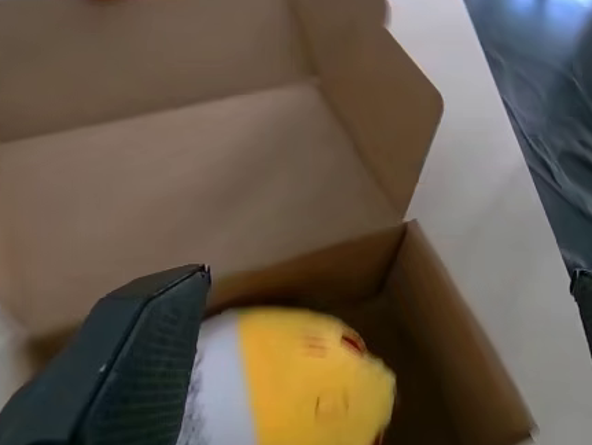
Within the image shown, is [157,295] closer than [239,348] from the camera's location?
Yes

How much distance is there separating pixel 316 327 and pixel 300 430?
0.125ft

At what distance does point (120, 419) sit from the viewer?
0.065m

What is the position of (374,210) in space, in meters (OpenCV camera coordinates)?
(0.040, -0.006, 0.275)

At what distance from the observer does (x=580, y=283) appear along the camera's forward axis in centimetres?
9.6

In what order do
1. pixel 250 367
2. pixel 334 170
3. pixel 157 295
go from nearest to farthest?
pixel 157 295 → pixel 250 367 → pixel 334 170

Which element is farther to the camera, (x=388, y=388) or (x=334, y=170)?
(x=334, y=170)

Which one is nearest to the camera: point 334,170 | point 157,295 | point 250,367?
point 157,295

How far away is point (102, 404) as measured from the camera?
62mm

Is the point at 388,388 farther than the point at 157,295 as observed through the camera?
Yes

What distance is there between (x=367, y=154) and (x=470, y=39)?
146mm

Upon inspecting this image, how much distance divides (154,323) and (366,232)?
0.460 feet

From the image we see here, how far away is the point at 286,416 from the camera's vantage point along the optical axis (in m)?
0.170

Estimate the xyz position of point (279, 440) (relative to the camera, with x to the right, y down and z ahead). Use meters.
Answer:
(-0.005, 0.068, 0.167)

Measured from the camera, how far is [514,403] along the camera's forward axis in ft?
0.559

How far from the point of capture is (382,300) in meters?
0.251

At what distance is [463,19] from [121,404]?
381 mm

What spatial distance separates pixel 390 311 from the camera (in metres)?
0.246

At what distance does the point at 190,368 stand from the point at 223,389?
0.086m

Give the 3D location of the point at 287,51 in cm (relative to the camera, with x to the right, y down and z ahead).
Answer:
(-0.4, -10.0, 32.4)

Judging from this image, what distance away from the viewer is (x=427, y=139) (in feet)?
0.730

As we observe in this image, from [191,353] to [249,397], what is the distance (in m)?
0.086

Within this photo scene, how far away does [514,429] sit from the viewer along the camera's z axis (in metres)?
0.171
